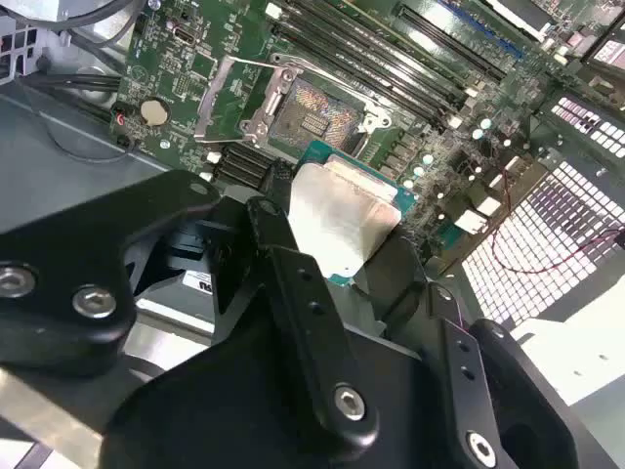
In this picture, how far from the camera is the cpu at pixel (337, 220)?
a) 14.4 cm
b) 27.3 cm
a)

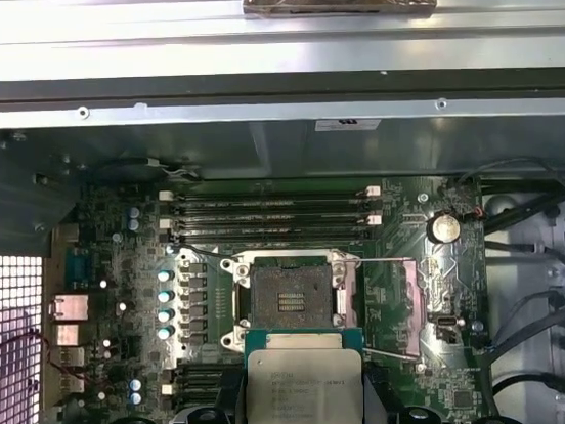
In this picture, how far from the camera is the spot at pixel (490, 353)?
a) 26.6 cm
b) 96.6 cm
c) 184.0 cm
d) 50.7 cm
a)

